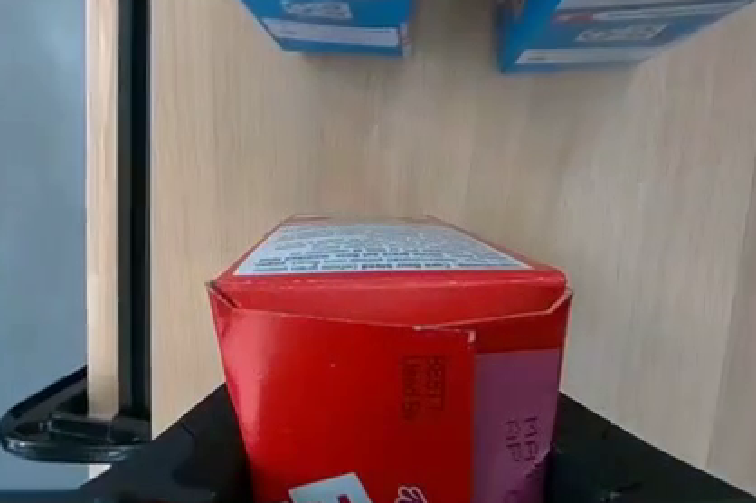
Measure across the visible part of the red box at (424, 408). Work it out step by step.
True size ≈ 3.7 cm
Edge pixels: (234, 408), (556, 408)
Size in pixels = 556 - 234 = 322 px
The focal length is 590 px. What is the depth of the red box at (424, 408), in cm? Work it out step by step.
Depth = focal length · true size / size in pixels = 590 · 3.7 / 322 = 6.8 cm
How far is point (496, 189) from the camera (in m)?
0.190
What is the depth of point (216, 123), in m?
0.202
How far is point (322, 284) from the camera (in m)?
0.065
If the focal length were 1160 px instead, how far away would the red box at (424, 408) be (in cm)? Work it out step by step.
Depth = focal length · true size / size in pixels = 1160 · 3.7 / 322 = 13.3 cm
